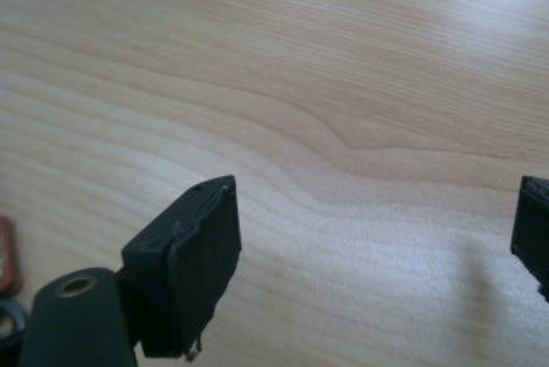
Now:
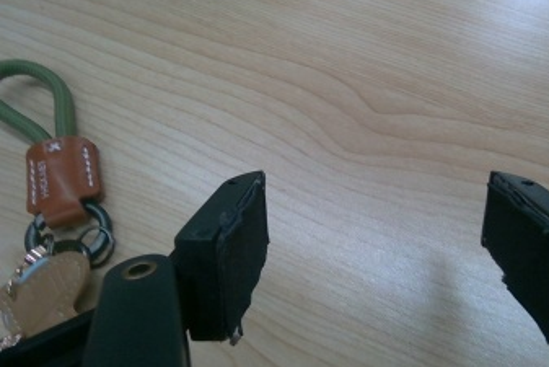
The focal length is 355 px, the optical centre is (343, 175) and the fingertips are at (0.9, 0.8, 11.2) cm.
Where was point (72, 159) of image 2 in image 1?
out of view
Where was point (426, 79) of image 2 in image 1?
[407, 101]
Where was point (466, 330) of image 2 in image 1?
out of view
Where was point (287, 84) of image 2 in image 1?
[243, 119]
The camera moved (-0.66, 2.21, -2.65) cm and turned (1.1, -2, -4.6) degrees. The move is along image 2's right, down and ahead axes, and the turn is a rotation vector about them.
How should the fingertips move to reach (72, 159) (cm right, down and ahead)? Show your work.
In image 1: out of view, so can't triangulate
Depth ≈ 14.7 cm
Right of the camera ≈ -11.4 cm
Down from the camera ≈ -0.7 cm
Offset = (right, down, depth) - fingertips = (-11.4, -0.7, 14.7) - (0.9, 0.8, 11.2) = (-12.3, -1.5, 3.5) cm
Between the fingers? no
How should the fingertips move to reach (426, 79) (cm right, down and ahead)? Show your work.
In image 1: (407, 101)
Lens distortion: small
With the camera's turn undone = (407, 101) rotated by (-1.1, 2, 4.6) degrees = (425, 113)
Parallax in y = 113 - 79 = 34 px
Pixels from centre = 113 - 175 = -62 px
Depth = (focal length * move down - pixels from centre * move ahead) / parallax = (355 * 2.21 - (-62) * (-2.65)) / 34 = (784.55 - 164.3) / 34 = 620.25 / 34 = 18.2 cm
Right of the camera = (x - centre x) * depth / focal length = (426 - 343) * 18.2 / 355 = 4.3 cm
Down from the camera = (y - centre y) * depth / focal length = (79 - 175) * 18.2 / 355 = -4.9 cm
Offset = (right, down, depth) - fingertips = (4.3, -4.9, 18.2) - (0.9, 0.8, 11.2) = (3.4, -5.7, 7.0) cm
Between the fingers? no
